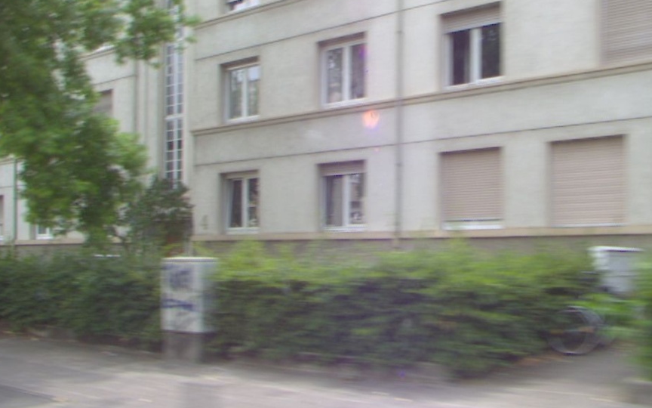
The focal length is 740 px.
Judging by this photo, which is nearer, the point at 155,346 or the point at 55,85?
the point at 155,346

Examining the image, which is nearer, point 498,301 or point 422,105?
point 498,301

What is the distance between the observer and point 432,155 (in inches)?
662

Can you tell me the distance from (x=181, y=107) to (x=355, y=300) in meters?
16.6

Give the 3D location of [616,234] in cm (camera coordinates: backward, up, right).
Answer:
(-1252, -50, 505)

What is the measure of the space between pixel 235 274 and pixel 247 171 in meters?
11.4

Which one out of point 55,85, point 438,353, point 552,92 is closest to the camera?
point 438,353

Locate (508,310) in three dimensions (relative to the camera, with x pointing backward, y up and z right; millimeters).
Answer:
(-8971, -1259, 2270)

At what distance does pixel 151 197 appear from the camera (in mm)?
19104

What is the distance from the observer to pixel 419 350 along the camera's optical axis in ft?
26.6

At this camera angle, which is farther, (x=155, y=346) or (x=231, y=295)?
(x=155, y=346)

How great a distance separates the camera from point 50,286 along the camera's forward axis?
521 inches

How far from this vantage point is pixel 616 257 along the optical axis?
11.4 m

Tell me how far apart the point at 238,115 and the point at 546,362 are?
1473cm

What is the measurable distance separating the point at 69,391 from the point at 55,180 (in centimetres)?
609

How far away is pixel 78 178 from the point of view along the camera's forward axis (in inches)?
535

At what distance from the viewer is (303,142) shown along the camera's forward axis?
63.8ft

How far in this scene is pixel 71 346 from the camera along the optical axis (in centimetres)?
1171

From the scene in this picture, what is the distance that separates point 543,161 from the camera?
49.3 feet

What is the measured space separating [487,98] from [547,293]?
683 cm

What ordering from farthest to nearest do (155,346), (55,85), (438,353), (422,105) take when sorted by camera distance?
(422,105) → (55,85) → (155,346) → (438,353)

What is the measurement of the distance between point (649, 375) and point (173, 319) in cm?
638

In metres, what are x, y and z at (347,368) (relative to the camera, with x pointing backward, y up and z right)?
(-8.72, -1.87, 0.26)
